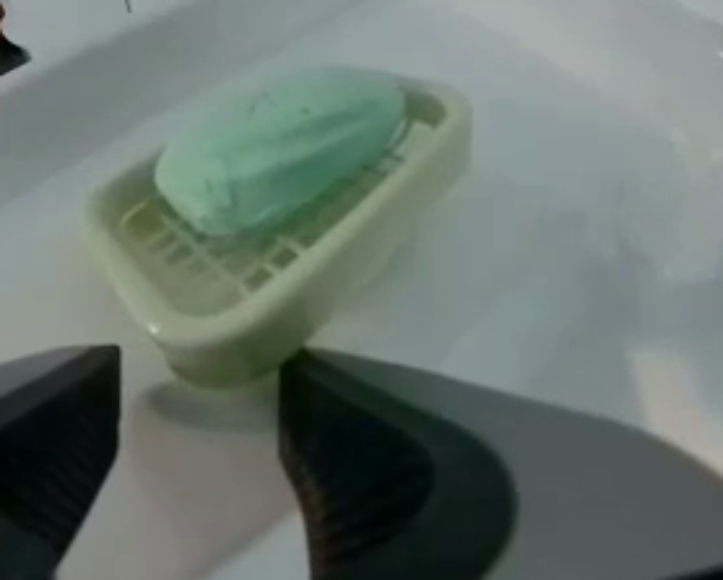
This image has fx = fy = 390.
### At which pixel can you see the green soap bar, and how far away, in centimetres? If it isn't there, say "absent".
[284, 144], 12.0 cm

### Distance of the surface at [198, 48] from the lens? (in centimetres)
16.4

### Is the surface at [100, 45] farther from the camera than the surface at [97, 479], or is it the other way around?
surface at [100, 45]

